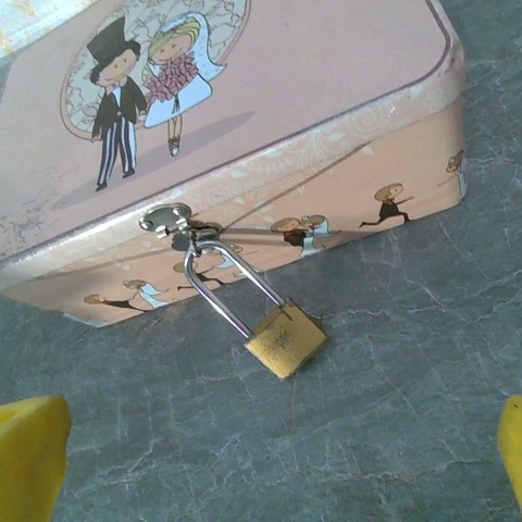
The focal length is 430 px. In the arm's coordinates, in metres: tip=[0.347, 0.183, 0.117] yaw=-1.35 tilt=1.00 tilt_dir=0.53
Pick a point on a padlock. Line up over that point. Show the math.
Padlock: pixel (286, 339)
Where the gripper would land: (390, 444)
Error right in the picture ≈ -0.037 m
Error up in the picture ≈ 0.043 m
Picture right, in the arm's axes = (cos(yaw), sin(yaw)) = (cos(-1.35), sin(-1.35)) = (0.219, -0.976)
Picture up, in the arm's axes = (-sin(yaw), cos(yaw)) = (0.976, 0.219)
Move = error right × picture right + error up × picture up = -0.037 × (0.219, -0.976) + 0.043 × (0.976, 0.219) = (0.034, 0.046) m
Target = tip + move = (0.347, 0.183) + (0.034, 0.046) = (0.381, 0.229) m
Distance to move = √(0.034² + 0.046²) = 0.057 m
Lined up before the move (within 0.02 m)? 0.057 ≥ 0.02, so no
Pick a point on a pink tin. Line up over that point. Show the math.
Pink tin: pixel (345, 76)
Where the gripper would land: (390, 444)
Error right in the picture ≈ 0.017 m (measured parallel to the ground, though from here the point appears left of the landing spot)
Error up in the picture ≈ 0.113 m
Picture right, in the arm's axes = (cos(yaw), sin(yaw)) = (cos(-1.35), sin(-1.35)) = (0.219, -0.976)
Picture up, in the arm's axes = (-sin(yaw), cos(yaw)) = (0.976, 0.219)
Move = error right × picture right + error up × picture up = 0.017 × (0.219, -0.976) + 0.113 × (0.976, 0.219) = (0.114, 0.008) m
Target = tip + move = (0.347, 0.183) + (0.114, 0.008) = (0.461, 0.191) m
Distance to move = √(0.114² + 0.008²) = 0.114 m
Lined up before the move (within 0.02 m)? 0.114 ≥ 0.02, so no
